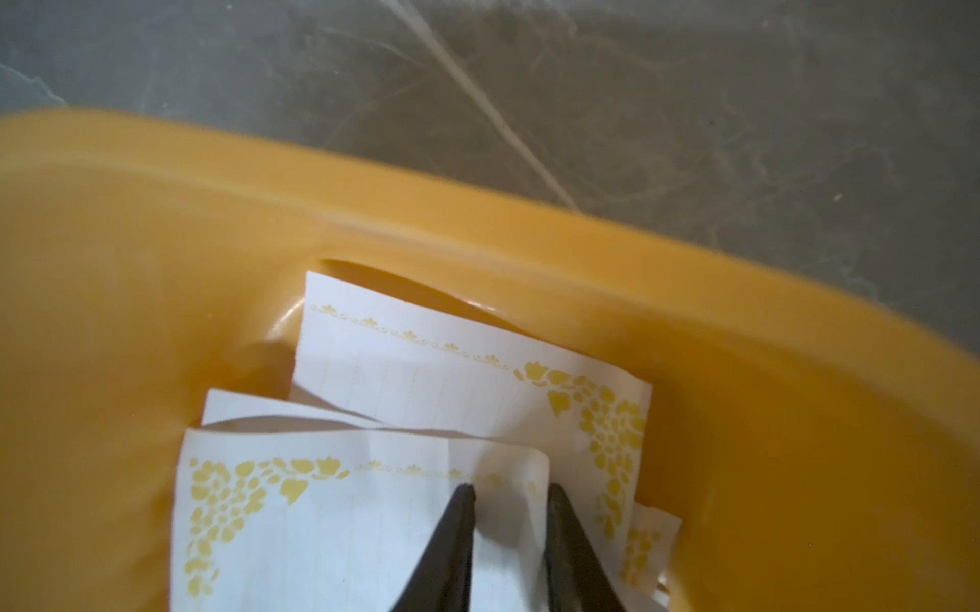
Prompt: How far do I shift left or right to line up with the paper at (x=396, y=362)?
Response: left: 3 centimeters

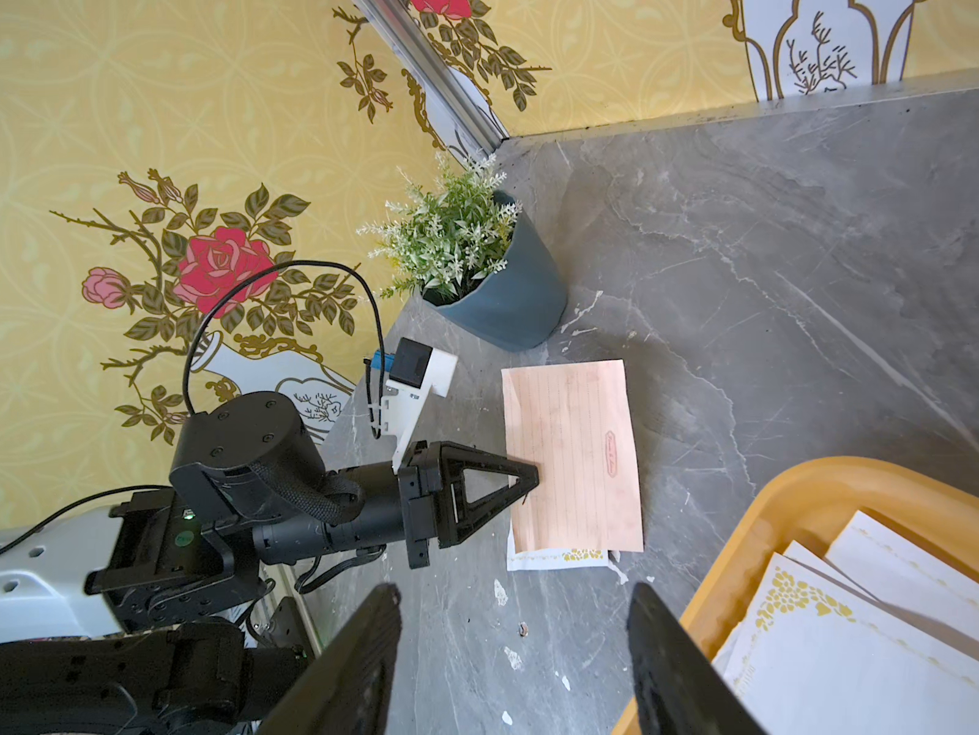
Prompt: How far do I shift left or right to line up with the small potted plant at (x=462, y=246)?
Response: left: 4 centimeters

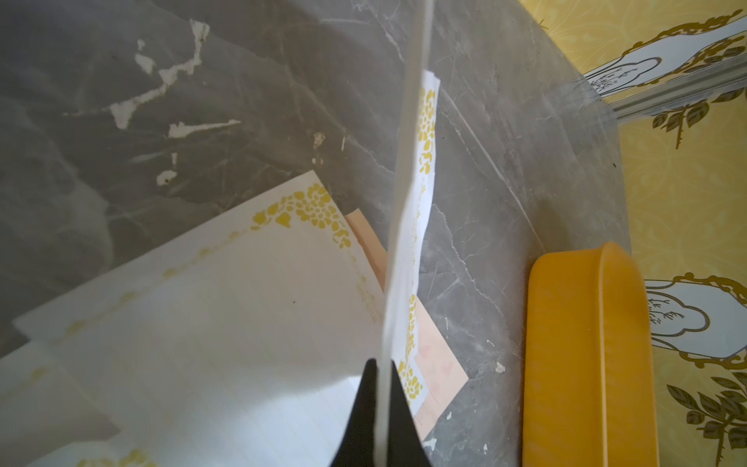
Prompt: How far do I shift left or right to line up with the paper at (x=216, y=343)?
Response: left: 6 centimeters

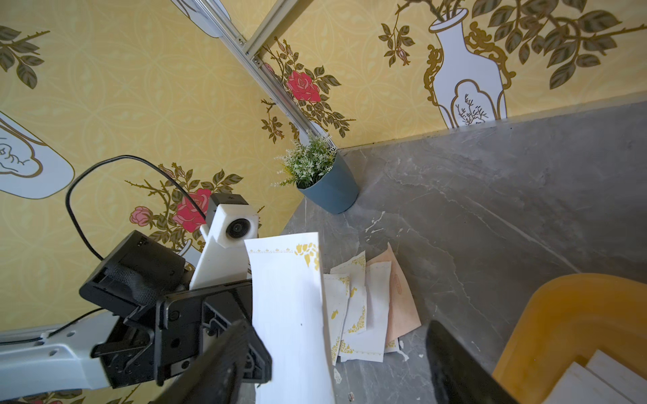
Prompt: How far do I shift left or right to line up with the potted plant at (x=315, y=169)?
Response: left: 4 centimeters

